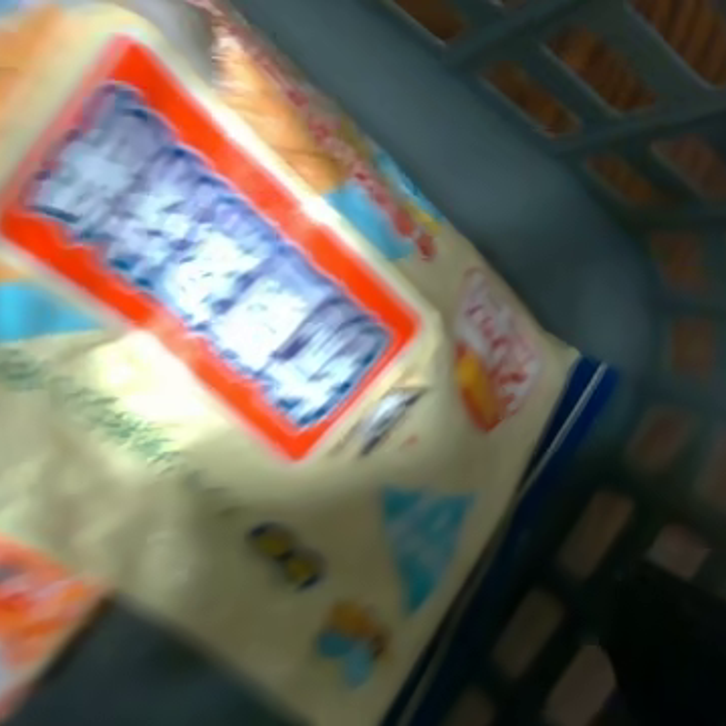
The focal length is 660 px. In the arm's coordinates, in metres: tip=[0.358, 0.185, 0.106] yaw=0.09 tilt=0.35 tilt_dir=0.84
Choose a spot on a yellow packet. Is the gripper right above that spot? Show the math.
Yellow packet: at (138, 364)
Going straight down, the gripper lands at: (209, 452)
Offset right in the picture ~ -0.015 m
Offset up in the picture ~ 0.021 m
Picture right, in the arm's axes = (cos(yaw), sin(yaw)) = (cos(0.09), sin(0.09)) = (0.996, 0.090)
Picture up, in the arm's axes = (-sin(yaw), cos(yaw)) = (-0.090, 0.996)
Move = offset right * picture right + offset up * picture up = -0.015 * (0.996, 0.090) + 0.021 * (-0.090, 0.996) = (-0.017, 0.020) m
New position = tip + move = (0.358, 0.185) + (-0.017, 0.020) = (0.341, 0.205) m
Length of the move = sqrt((-0.017)**2 + 0.020**2) = 0.026 m
Lined up (within 0.02 m)? 0.026 >= 0.02, so no
